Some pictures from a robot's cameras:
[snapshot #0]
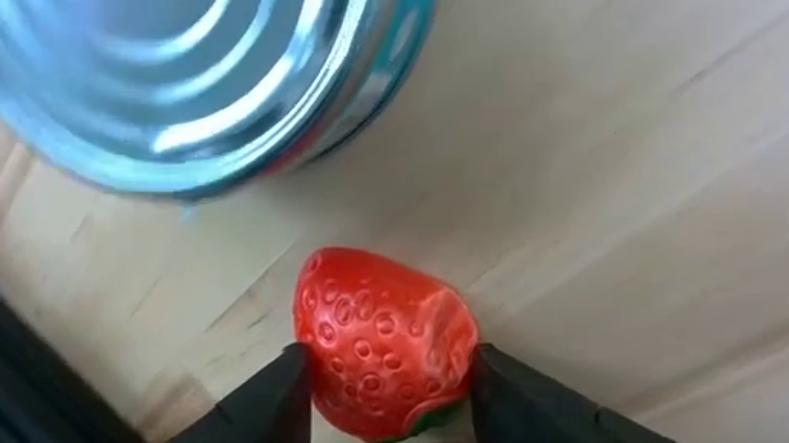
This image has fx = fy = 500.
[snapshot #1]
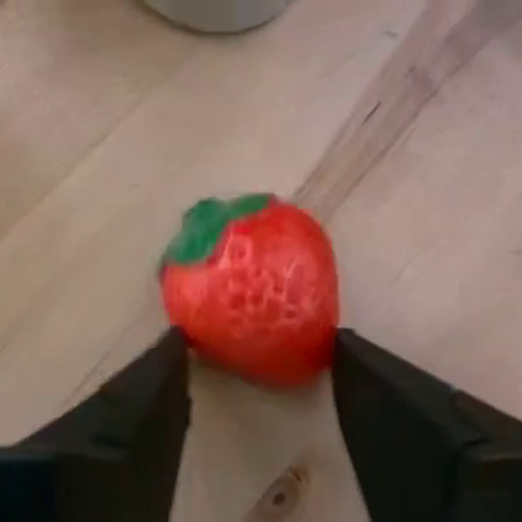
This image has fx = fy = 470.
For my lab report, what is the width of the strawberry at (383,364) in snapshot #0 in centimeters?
3.7 centimeters
